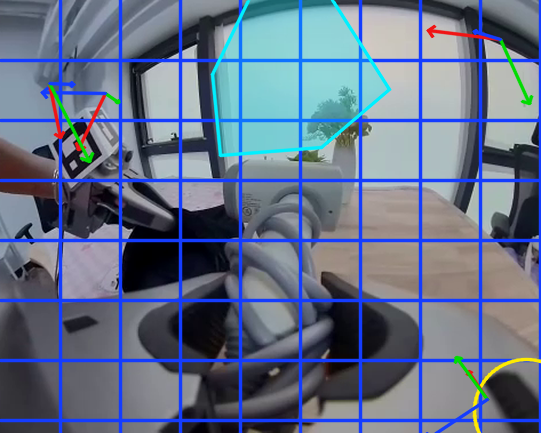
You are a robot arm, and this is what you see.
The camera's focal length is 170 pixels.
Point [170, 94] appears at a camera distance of 111 cm.
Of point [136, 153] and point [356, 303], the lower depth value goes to point [356, 303].
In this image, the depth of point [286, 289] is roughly 8 cm.
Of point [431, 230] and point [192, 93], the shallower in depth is point [431, 230].
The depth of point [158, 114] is 125 cm.
